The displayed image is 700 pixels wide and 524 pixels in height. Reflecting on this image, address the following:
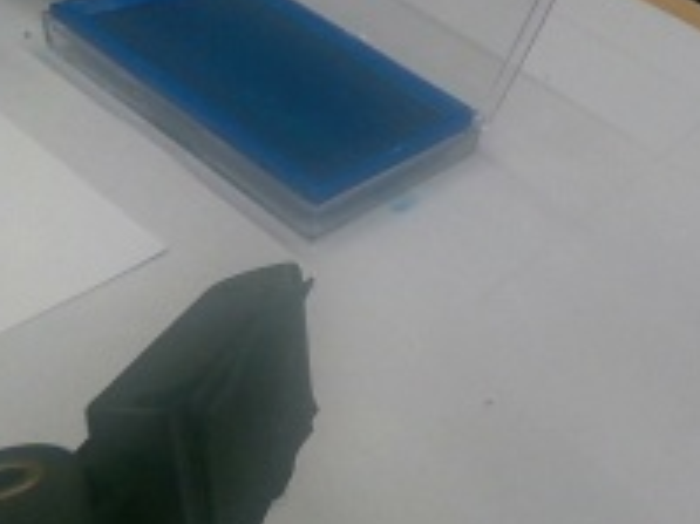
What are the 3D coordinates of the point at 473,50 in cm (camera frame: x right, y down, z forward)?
(4.7, -8.0, 28.9)

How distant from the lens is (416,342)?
0.717ft

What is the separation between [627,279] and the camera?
250 millimetres

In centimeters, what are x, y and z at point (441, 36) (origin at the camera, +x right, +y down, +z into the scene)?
(3.6, -8.7, 29.7)

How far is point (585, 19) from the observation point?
0.40 metres

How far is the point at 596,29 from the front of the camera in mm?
396

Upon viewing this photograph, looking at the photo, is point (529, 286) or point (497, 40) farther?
point (497, 40)

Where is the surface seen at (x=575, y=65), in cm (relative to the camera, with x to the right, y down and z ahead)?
(10.9, -9.6, 36.2)

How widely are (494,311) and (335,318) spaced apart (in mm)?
48

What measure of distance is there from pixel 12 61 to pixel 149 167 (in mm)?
73

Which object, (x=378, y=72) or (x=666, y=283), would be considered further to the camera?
(x=378, y=72)

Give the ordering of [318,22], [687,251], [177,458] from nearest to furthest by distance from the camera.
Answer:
[177,458] → [687,251] → [318,22]

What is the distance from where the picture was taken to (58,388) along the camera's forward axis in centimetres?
19.7

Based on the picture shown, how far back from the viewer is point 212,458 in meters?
0.07

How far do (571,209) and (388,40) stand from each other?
4.07 inches

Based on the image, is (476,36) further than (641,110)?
No

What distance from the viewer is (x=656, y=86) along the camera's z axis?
359mm

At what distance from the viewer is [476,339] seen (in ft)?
0.73

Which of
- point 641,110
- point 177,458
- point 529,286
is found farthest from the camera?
point 641,110

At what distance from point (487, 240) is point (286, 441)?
176 millimetres

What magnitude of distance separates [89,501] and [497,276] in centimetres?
19.0

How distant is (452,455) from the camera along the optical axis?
192 mm

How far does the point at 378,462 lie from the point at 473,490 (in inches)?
0.96
